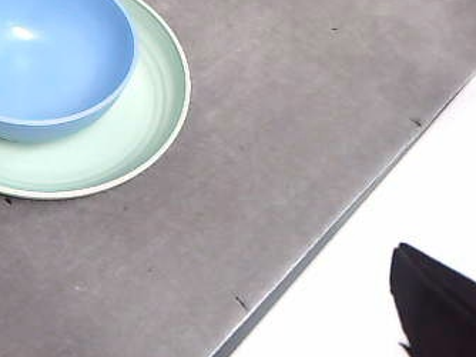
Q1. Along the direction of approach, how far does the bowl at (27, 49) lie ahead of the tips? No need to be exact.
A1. 35 centimeters.

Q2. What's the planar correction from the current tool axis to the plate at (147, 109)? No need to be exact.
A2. Left 1 centimeter / down 9 centimeters.

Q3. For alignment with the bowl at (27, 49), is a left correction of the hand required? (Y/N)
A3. Y.

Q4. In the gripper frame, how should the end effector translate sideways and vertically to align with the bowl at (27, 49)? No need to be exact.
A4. Shift 10 centimeters left and 5 centimeters down.

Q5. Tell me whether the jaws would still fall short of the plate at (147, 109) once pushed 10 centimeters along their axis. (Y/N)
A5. Y.

